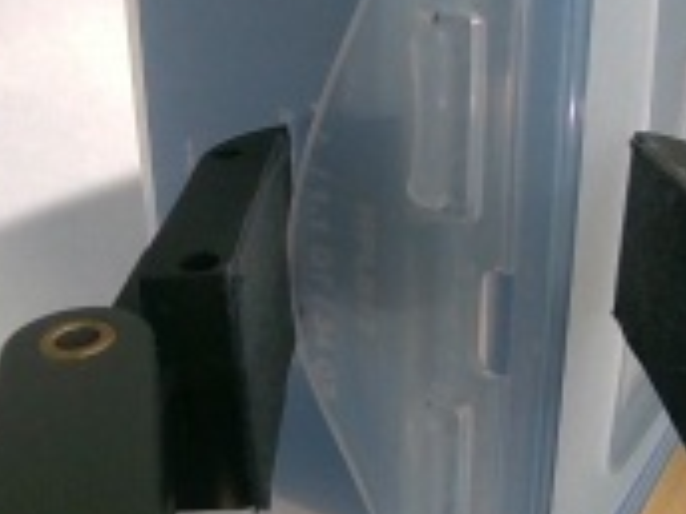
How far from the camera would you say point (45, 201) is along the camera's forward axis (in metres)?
0.177

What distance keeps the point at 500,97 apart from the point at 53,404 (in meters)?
0.058

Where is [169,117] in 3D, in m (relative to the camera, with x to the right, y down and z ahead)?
(-0.029, -0.024, 0.149)

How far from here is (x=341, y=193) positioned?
4.75 inches

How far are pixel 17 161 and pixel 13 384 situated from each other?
4.62 inches

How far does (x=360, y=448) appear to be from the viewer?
0.139 meters

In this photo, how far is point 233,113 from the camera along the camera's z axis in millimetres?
138

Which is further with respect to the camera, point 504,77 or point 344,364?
point 344,364

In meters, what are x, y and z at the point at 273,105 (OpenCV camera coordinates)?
(-0.010, -0.023, 0.131)

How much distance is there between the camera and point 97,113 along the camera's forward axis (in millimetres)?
196

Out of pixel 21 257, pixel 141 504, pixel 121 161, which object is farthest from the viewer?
pixel 121 161

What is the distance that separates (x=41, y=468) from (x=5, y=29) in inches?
5.97

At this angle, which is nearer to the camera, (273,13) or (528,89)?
(528,89)

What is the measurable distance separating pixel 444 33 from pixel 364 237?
32 millimetres

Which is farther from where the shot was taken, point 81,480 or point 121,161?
point 121,161

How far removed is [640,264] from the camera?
0.346 ft

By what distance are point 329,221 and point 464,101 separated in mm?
32

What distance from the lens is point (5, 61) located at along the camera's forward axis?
0.186 metres

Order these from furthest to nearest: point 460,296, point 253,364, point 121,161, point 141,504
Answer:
point 121,161
point 460,296
point 253,364
point 141,504

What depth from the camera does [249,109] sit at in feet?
0.445

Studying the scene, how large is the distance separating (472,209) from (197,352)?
0.128 feet

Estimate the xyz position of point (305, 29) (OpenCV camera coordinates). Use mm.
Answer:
(-5, -32, 121)

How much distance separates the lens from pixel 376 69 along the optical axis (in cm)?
10.7
